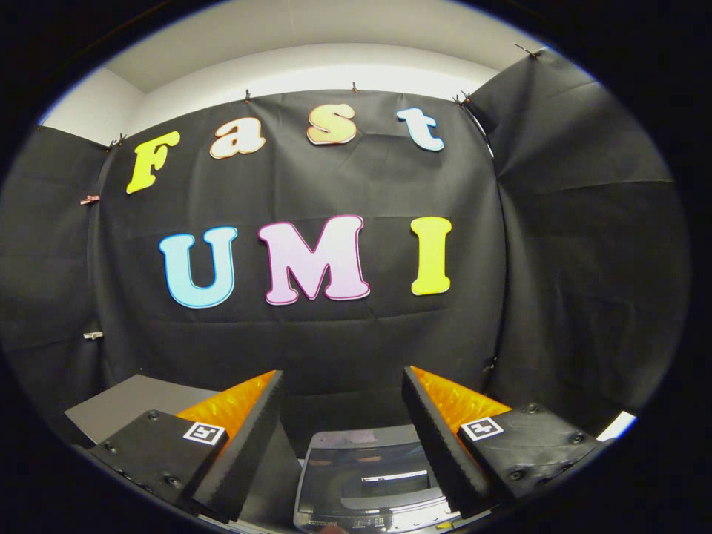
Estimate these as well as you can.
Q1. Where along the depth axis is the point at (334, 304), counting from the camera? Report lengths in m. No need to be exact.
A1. Its depth is about 0.79 m.

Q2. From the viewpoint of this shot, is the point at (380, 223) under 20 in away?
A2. no

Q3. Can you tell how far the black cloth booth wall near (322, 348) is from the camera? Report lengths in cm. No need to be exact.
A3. Approximately 78 cm.

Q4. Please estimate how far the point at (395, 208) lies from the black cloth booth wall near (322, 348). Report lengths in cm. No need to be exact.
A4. It comes to 61 cm.

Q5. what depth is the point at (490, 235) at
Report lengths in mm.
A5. 830 mm or so.

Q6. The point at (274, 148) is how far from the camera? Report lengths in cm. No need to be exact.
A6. Maybe 75 cm.

